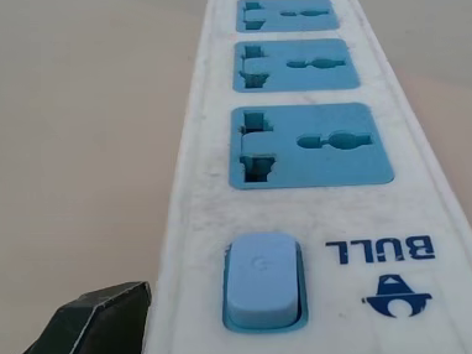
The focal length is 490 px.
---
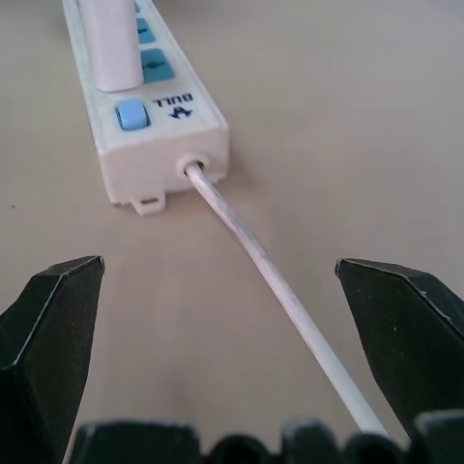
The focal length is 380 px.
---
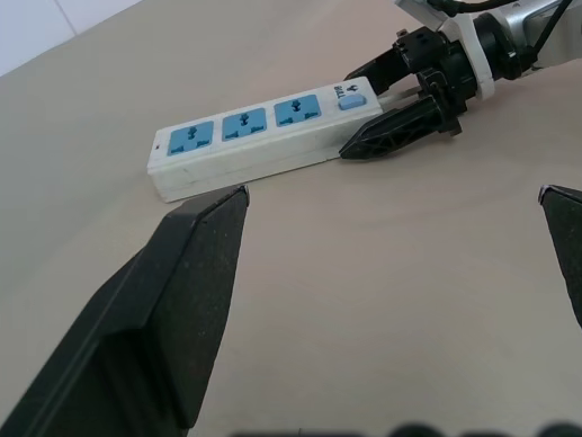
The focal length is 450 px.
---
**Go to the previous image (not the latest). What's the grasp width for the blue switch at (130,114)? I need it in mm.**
About 13 mm

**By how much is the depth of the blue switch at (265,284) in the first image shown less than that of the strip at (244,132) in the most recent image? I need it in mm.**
263 mm

